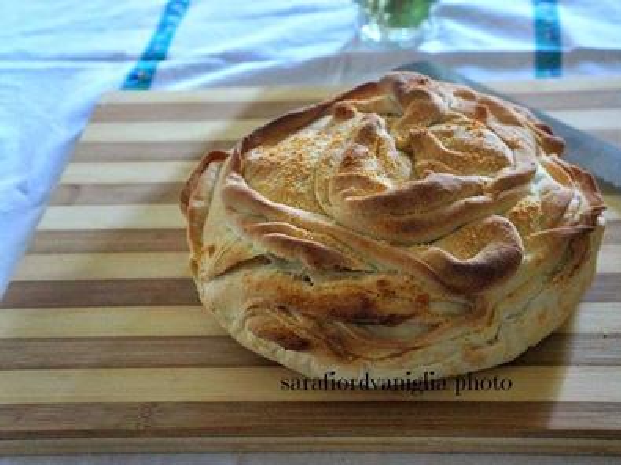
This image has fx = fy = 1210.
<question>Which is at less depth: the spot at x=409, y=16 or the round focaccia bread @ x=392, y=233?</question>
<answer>The round focaccia bread @ x=392, y=233</answer>
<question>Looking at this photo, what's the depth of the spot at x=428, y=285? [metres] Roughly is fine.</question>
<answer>Approx. 0.61 m</answer>
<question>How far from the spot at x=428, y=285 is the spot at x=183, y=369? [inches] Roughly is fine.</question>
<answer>Approx. 6 in</answer>
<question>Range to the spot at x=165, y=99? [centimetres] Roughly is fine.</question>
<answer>Approx. 85 cm</answer>
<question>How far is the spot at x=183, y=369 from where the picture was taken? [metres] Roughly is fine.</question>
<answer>Approx. 0.65 m</answer>
